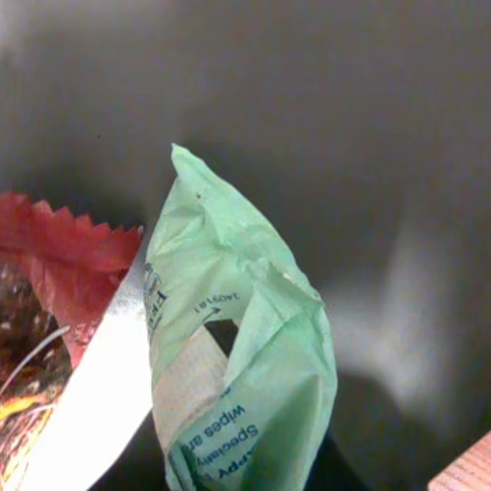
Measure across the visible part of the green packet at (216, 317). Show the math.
Physical size ≈ 3.0 cm
Edges: (148, 323), (322, 310)
Apparent size = sqrt((322 - 148)^2 + (323 - 310)^2) = 174 px
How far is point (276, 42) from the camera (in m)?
0.09
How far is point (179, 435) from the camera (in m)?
0.07
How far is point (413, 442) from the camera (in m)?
0.12
